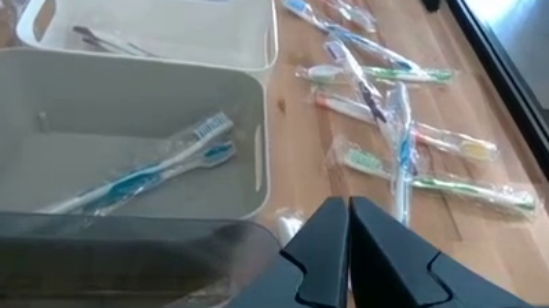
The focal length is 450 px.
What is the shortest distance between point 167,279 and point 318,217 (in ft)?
0.75

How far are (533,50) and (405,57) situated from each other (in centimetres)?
224.1

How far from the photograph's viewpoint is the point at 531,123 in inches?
18.84

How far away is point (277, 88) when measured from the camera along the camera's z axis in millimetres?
467

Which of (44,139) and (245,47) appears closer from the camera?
(44,139)

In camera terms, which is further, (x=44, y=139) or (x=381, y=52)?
(x=381, y=52)

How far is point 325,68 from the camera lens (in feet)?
1.60

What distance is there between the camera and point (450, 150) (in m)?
0.44

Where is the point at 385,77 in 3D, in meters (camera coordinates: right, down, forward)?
(0.129, -0.088, 0.505)

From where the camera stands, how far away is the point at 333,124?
1.460 ft

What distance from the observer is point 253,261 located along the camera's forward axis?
10.79 inches

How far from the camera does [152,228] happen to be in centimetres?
26.4

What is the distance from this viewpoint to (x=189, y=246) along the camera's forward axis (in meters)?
0.27

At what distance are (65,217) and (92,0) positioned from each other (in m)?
0.27

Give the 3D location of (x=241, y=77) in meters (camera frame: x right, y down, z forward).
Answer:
(-0.025, -0.059, 0.351)

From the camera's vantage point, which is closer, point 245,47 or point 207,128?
point 207,128

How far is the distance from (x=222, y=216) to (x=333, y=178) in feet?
0.36

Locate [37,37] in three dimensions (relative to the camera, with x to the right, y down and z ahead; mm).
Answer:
(-193, -95, 381)

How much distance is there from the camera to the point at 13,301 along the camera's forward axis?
29.8 cm

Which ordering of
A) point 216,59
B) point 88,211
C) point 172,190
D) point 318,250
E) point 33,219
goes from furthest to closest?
1. point 216,59
2. point 172,190
3. point 88,211
4. point 33,219
5. point 318,250

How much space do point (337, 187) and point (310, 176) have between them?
0.085 feet

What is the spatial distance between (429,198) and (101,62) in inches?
11.67

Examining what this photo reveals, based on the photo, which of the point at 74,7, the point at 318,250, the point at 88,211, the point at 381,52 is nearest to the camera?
the point at 318,250
